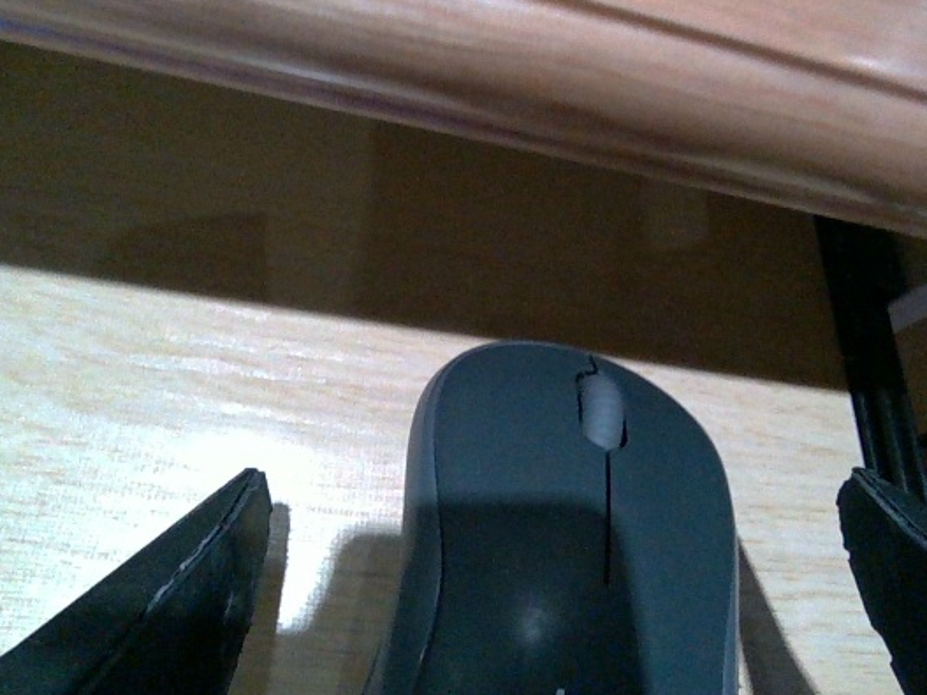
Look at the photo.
Operator question: is the bench lip at (458, 67) to the gripper's left in this view? Reply YES or NO.
Answer: YES.
What's the horizontal offset of the dark grey oval plastic mouse at (565, 585) from the tool tip in this view, in m? Just the number. Count right as positive.
Answer: +0.002
If we only count the gripper's forward direction, how far is the bench lip at (458, 67) from the fingertips, in m? Just the number.
Answer: 0.012
up or down, end-effector frame, gripper line to the bench lip at (458, 67), how far
(in m) Just the number. Count up as positive.
Answer: +0.056
